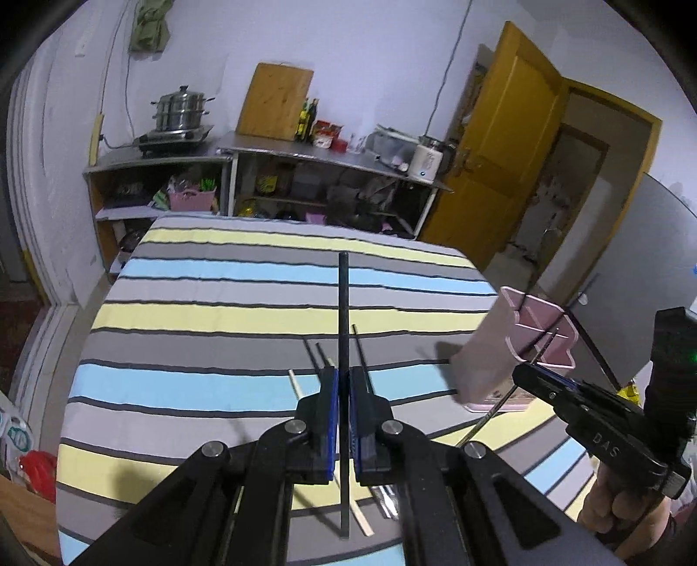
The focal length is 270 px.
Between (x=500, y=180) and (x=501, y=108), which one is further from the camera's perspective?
(x=500, y=180)

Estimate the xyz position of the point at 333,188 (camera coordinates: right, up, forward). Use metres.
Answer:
(-0.069, 0.682, 1.472)

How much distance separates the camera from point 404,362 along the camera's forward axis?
344 mm

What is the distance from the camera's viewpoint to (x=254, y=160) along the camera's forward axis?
1199mm

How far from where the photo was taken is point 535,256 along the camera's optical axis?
10.319 feet

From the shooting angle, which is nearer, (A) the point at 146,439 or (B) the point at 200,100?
(A) the point at 146,439

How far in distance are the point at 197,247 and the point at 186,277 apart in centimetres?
8.4

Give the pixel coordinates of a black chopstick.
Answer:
[344,305]

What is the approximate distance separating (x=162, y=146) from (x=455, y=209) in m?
1.63

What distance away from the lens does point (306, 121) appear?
3.947 feet

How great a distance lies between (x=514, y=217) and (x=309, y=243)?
6.293ft

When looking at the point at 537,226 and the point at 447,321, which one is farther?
the point at 537,226

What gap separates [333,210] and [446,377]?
4.200 feet

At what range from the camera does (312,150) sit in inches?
44.70

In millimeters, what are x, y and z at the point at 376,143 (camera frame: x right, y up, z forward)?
(180, 941, 1354)

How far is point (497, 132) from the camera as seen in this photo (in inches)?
45.48

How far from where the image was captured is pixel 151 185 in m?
0.92

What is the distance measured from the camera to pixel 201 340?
28.3 cm
